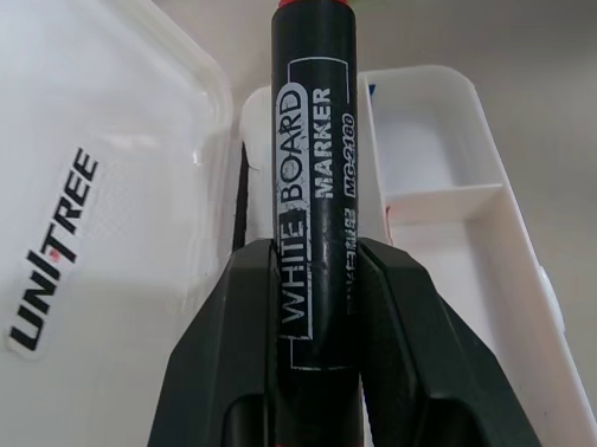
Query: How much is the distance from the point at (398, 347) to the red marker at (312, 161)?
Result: ~4.0 centimetres
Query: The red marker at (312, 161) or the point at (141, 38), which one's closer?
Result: Going with the red marker at (312, 161).
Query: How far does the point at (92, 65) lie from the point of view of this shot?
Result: The camera is 13.4 centimetres from the point at (92, 65).
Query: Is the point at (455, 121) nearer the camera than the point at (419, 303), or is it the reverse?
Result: The point at (419, 303) is nearer.
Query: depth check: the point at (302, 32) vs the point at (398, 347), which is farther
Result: The point at (302, 32) is deeper.
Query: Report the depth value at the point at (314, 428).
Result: Depth: 8.6 centimetres.
